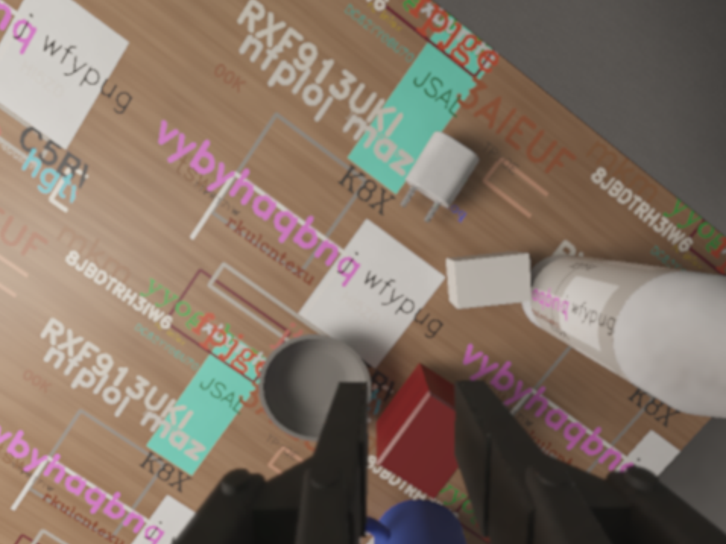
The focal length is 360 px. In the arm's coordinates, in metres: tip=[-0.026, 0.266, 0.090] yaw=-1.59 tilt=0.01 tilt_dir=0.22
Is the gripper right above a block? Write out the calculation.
Block: pixel (489, 278)
Going straight down, the gripper lands at: (390, 306)
Gap right in the picture ≈ 0.062 m
Gap up in the picture ≈ 0.023 m
Picture right, in the arm's axes = (cos(yaw), sin(yaw)) = (cos(-1.59), sin(-1.59)) = (-0.019, -1.000)
Picture up, in the arm's axes = (-sin(yaw), cos(yaw)) = (1.000, -0.019)
Move = gap right × picture right + gap up × picture up = 0.062 × (-0.019, -1.000) + 0.023 × (1.000, -0.019) = (0.022, -0.062) m
Goal = tip + move = (-0.026, 0.266) + (0.022, -0.062) = (-0.004, 0.204) m
Distance to move = √(0.022² + (-0.062)²) = 0.066 m
Lined up (within 0.02 m)? 0.066 ≥ 0.02, so no
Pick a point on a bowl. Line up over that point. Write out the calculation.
Bowl: pixel (307, 382)
Going straight down, the gripper lands at: (390, 306)
Gap right in the picture ≈ -0.062 m
Gap up in the picture ≈ -0.055 m
Picture right, in the arm's axes = (cos(yaw), sin(yaw)) = (cos(-1.59), sin(-1.59)) = (-0.019, -1.000)
Picture up, in the arm's axes = (-sin(yaw), cos(yaw)) = (1.000, -0.019)
Move = gap right × picture right + gap up × picture up = -0.062 × (-0.019, -1.000) + (-0.055) × (1.000, -0.019) = (-0.054, 0.063) m
Goal = tip + move = (-0.026, 0.266) + (-0.054, 0.063) = (-0.080, 0.329) m
Distance to move = √((-0.054)² + 0.063²) = 0.083 m
Lined up to begin with (within 0.02 m)? 0.083 ≥ 0.02, so no
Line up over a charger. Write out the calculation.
Charger: pixel (441, 172)
Going straight down, the gripper lands at: (390, 306)
Gap right in the picture ≈ 0.031 m
Gap up in the picture ≈ 0.091 m
Picture right, in the arm's axes = (cos(yaw), sin(yaw)) = (cos(-1.59), sin(-1.59)) = (-0.019, -1.000)
Picture up, in the arm's axes = (-sin(yaw), cos(yaw)) = (1.000, -0.019)
Move = gap right × picture right + gap up × picture up = 0.031 × (-0.019, -1.000) + 0.091 × (1.000, -0.019) = (0.090, -0.033) m
Goal = tip + move = (-0.026, 0.266) + (0.090, -0.033) = (0.064, 0.233) m
Distance to move = √(0.090² + (-0.033)²) = 0.096 m
Lined up to begin with (within 0.02 m)? 0.096 ≥ 0.02, so no
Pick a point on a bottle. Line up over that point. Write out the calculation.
Bottle: pixel (658, 328)
Going straight down, the gripper lands at: (390, 306)
Gap right in the picture ≈ 0.097 m
Gap up in the picture ≈ 0.017 m, after correcting for the viewing angle (in raw pixels, the point is below the landing spot)
Picture right, in the arm's axes = (cos(yaw), sin(yaw)) = (cos(-1.59), sin(-1.59)) = (-0.019, -1.000)
Picture up, in the arm's axes = (-sin(yaw), cos(yaw)) = (1.000, -0.019)
Move = gap right × picture right + gap up × picture up = 0.097 × (-0.019, -1.000) + 0.017 × (1.000, -0.019) = (0.015, -0.097) m
Goal = tip + move = (-0.026, 0.266) + (0.015, -0.097) = (-0.011, 0.169) m
Distance to move = √(0.015² + (-0.097)²) = 0.098 m
Lined up to begin with (within 0.02 m)? 0.098 ≥ 0.02, so no
